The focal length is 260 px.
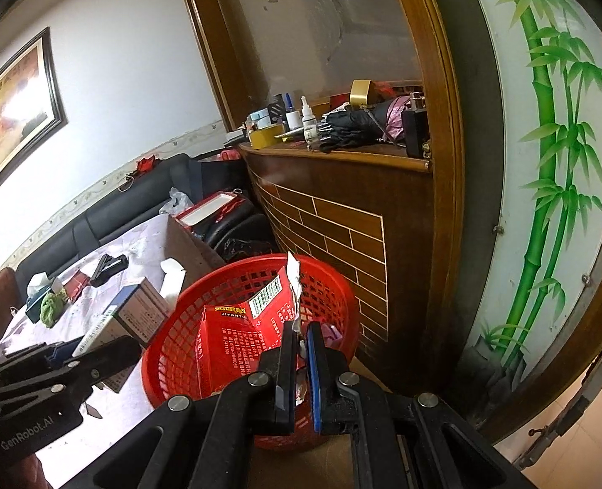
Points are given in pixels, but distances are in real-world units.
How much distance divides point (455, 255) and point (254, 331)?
1.001ft

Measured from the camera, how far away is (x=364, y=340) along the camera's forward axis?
0.733 meters

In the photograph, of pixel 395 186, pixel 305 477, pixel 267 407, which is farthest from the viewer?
pixel 395 186

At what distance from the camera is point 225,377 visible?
11.0 cm

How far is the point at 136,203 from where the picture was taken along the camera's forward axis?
1.345 meters

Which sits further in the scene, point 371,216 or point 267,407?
point 371,216

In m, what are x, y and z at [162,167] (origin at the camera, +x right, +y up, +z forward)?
(-0.894, 0.514, 1.433)

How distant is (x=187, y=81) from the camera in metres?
1.398

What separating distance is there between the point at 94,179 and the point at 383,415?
2048mm

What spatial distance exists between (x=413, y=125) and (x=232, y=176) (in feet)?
3.875

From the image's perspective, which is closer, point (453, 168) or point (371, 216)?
point (453, 168)

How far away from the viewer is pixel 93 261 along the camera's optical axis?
58.3 cm

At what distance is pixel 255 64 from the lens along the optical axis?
1.061 meters

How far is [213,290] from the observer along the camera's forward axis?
0.287m

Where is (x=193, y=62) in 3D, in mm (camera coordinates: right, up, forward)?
(-741, 1303, 1352)

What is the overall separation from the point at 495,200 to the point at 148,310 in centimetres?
45.6

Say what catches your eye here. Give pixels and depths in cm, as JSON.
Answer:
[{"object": "flimsy red packet", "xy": [243, 328], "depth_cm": 15.0}]

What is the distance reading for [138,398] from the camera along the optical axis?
193mm
